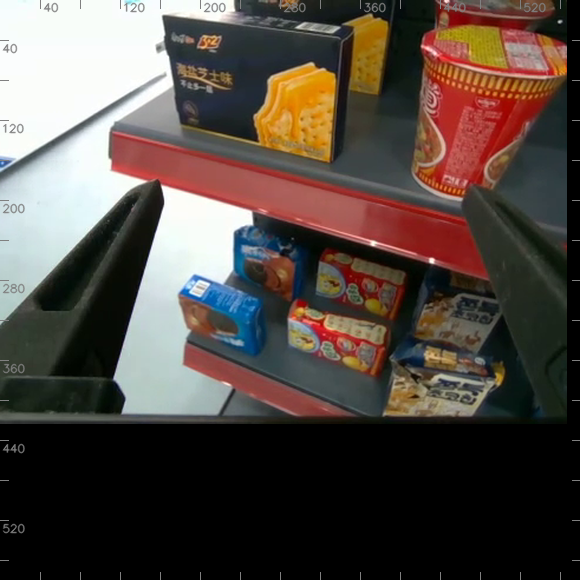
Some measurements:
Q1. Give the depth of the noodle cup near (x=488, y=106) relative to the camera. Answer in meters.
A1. 0.220 m

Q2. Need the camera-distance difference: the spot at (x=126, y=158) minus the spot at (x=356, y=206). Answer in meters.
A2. 0.060 m

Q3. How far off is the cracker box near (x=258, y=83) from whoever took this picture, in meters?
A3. 0.283 m

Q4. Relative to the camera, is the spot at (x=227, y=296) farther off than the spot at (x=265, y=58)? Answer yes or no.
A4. Yes

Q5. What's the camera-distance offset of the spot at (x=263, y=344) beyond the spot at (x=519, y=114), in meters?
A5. 0.364 m

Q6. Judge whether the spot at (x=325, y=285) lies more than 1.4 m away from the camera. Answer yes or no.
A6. No

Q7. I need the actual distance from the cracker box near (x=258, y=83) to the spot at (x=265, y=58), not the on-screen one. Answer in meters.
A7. 0.019 m

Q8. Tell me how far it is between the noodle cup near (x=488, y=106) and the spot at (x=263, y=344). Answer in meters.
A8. 0.473 m

